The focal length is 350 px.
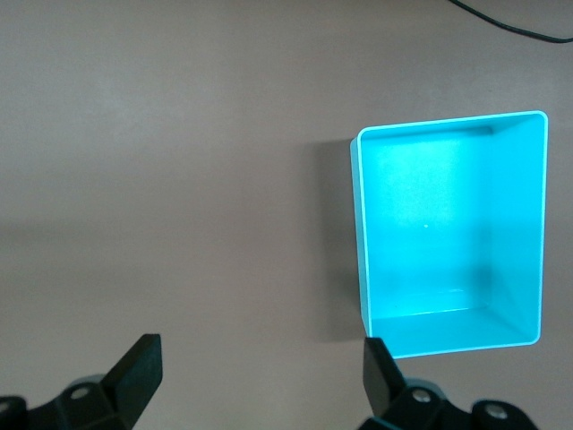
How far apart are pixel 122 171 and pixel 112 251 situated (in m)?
0.130

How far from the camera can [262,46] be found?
50.7 centimetres

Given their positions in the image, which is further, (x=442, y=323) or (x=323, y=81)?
(x=442, y=323)

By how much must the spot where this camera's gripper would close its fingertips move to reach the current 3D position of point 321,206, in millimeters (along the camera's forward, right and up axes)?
(386, 63, 75)

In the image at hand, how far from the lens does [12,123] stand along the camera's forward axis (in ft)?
1.702

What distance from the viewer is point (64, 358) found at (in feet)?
1.924

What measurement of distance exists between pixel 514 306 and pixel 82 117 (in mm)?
717

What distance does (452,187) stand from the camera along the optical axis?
1.798 ft

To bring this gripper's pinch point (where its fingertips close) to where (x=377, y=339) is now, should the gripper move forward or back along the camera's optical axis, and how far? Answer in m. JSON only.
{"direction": "back", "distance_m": 0.022}

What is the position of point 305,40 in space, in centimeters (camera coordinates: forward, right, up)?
(50.7, 2.5, 25.8)

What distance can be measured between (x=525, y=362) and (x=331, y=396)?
13.66 inches

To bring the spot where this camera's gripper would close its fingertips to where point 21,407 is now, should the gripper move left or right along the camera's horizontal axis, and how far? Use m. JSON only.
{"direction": "left", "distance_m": 0.069}

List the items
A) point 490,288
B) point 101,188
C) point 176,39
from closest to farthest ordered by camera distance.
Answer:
point 176,39
point 101,188
point 490,288

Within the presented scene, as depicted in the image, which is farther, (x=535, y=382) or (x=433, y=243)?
(x=535, y=382)

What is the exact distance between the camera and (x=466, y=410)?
599mm

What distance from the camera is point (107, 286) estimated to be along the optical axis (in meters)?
0.566

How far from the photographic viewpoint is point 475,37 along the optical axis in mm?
510

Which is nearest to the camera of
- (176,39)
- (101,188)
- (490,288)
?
(176,39)

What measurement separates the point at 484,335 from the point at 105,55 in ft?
2.284

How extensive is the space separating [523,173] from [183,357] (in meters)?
0.605

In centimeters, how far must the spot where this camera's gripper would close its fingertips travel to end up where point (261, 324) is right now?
43.8

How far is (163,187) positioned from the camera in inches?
21.25

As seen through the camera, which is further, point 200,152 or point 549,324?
point 549,324

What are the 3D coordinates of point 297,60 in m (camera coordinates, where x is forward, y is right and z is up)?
(0.511, 0.013, 0.231)

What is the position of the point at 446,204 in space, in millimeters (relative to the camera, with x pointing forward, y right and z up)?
(552, 252, 19)

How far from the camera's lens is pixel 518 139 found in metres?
0.484

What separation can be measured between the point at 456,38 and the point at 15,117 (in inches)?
26.41
